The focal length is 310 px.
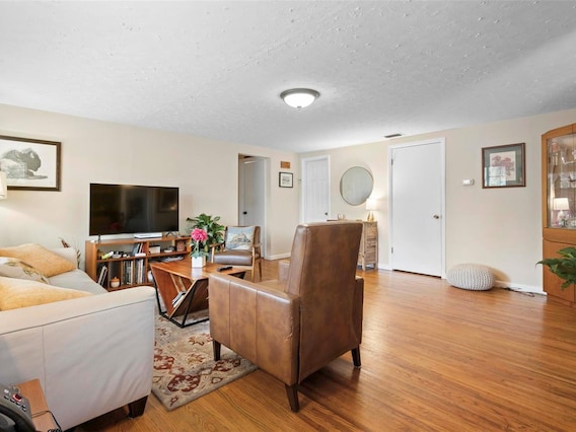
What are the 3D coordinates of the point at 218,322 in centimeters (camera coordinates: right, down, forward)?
(-47, 72, 203)

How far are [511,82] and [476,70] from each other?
1.85 feet

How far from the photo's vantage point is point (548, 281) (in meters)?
3.72

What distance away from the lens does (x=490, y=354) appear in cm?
234

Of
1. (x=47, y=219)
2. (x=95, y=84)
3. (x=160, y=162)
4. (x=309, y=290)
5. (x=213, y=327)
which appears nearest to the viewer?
(x=309, y=290)

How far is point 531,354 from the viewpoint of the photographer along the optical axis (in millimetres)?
2352

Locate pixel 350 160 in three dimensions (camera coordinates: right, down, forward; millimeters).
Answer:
(1159, -1035, 5796)

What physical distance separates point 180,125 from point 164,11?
2.57 meters

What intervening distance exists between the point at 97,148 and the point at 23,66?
1.59m

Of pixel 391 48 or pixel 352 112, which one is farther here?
pixel 352 112

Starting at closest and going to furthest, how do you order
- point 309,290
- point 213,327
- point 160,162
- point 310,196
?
point 309,290
point 213,327
point 160,162
point 310,196

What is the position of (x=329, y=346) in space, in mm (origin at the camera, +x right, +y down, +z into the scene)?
(239, 768, 1815)

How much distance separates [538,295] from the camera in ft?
12.8

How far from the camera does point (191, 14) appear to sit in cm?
180

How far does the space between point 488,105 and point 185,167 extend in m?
4.10

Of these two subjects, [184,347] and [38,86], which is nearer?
[184,347]

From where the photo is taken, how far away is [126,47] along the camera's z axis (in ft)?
6.98

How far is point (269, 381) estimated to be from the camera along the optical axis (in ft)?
6.34

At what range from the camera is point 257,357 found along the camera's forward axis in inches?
69.1

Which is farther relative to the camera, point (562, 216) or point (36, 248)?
point (562, 216)

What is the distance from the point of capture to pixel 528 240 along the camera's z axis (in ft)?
13.3

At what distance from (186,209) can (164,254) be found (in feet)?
3.14

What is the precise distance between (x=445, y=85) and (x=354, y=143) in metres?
2.63
